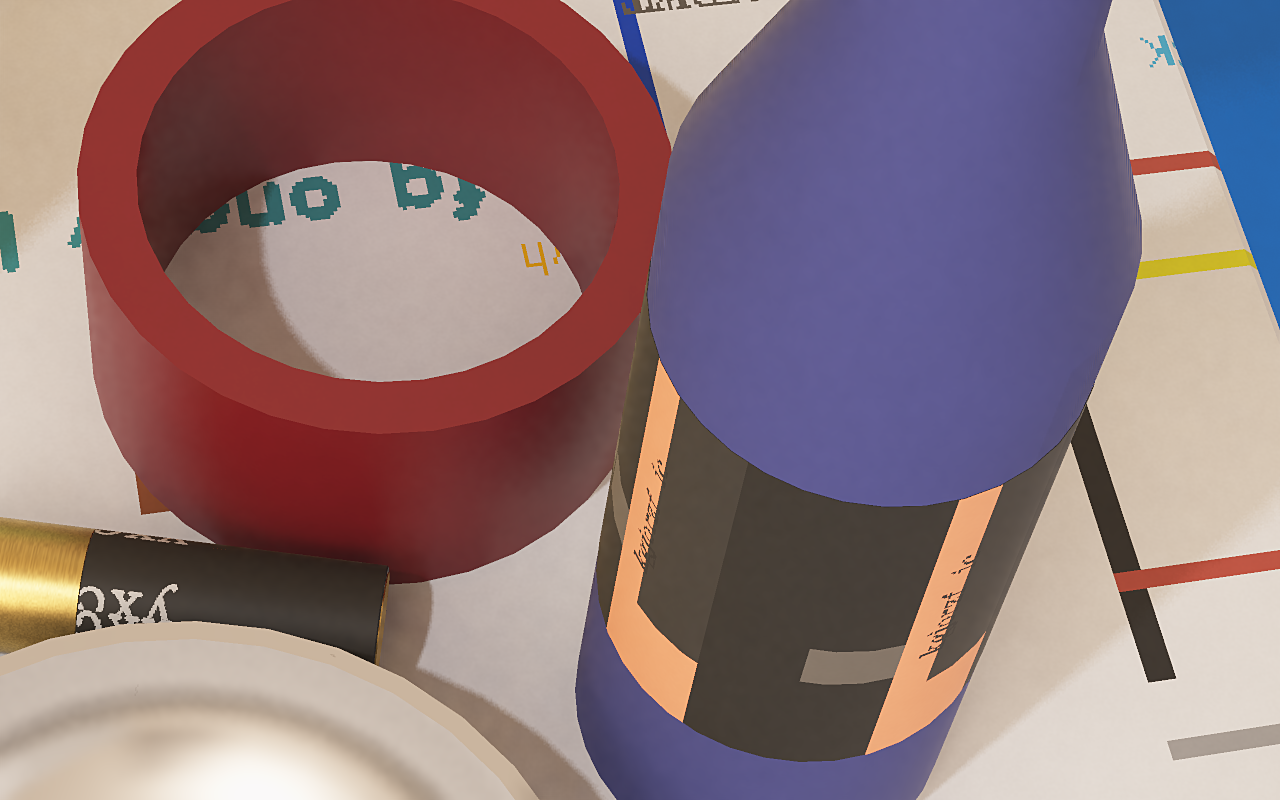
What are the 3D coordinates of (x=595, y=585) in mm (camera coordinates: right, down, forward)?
(-7, 28, 476)

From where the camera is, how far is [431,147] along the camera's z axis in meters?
0.553

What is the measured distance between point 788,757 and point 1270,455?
12.9cm

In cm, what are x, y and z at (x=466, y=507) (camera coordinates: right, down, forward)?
(-2.7, 1.7, 49.8)

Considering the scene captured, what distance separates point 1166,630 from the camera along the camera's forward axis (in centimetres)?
52.4

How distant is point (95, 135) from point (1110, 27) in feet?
0.656

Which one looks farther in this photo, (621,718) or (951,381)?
(621,718)

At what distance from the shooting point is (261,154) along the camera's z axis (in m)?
0.546

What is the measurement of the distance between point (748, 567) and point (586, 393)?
0.080 meters

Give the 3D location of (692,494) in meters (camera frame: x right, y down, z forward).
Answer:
(0.007, 0.012, 0.414)

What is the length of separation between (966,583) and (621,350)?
0.089 m

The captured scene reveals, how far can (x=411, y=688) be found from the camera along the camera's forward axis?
1.536ft

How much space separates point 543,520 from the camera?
0.517 metres

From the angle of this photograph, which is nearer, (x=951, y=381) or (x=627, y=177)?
(x=951, y=381)

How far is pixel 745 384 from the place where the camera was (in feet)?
1.267

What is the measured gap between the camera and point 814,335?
1.227 ft

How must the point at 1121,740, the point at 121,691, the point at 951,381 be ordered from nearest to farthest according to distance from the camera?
the point at 951,381, the point at 121,691, the point at 1121,740

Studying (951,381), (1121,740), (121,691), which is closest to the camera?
(951,381)

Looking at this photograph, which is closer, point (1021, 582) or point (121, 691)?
point (121, 691)

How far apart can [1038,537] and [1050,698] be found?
0.030 m

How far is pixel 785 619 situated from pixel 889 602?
1.5 centimetres

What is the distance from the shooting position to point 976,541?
1.352ft

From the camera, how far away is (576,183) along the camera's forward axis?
1.743ft
